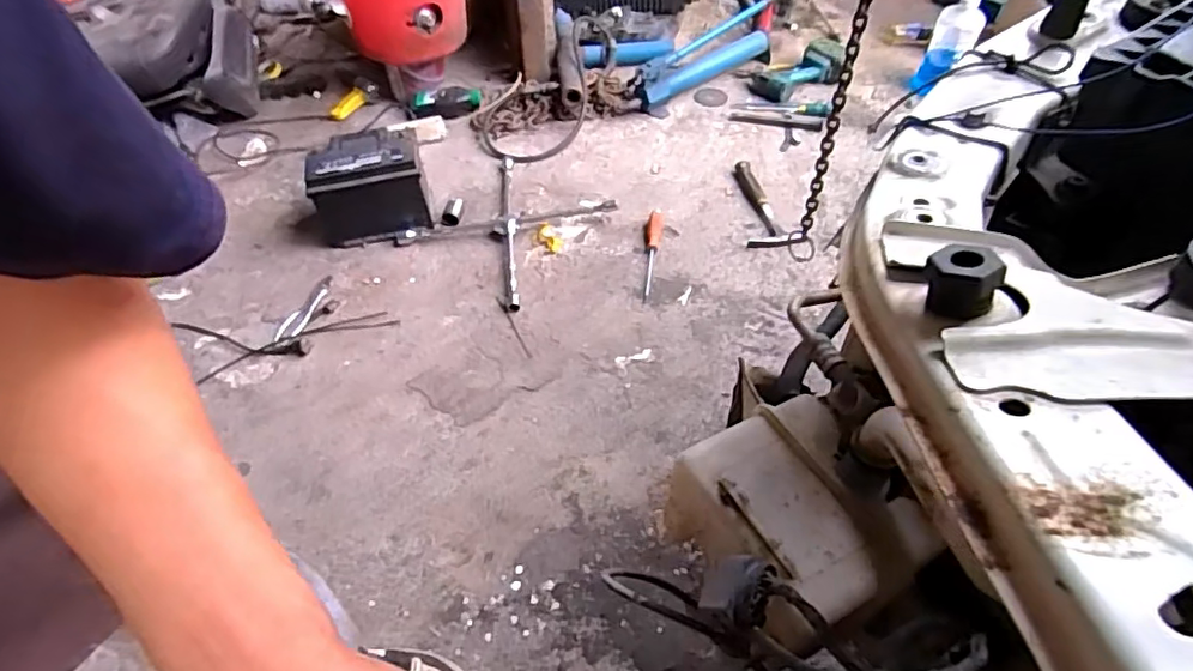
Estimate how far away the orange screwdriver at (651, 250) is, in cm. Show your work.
Opposite edges: (657, 210), (643, 301)
Actual size parallel to the image plane ≈ 20.8 cm
Size in pixels = √((657 − 643)² + (301 − 210)²) = 92 px
Focal length ≈ 690 px
Depth = focal length × actual size / size in pixels = 690 × 20.8 / 92 = 156.0 cm
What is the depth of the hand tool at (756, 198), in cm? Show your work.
Opposite edges: (737, 162), (776, 236)
Actual size parallel to the image plane ≈ 20.3 cm
Size in pixels = √((776 − 737)² + (236 − 162)²) = 84 px
Depth = focal length × actual size / size in pixels = 690 × 20.3 / 84 = 166.8 cm
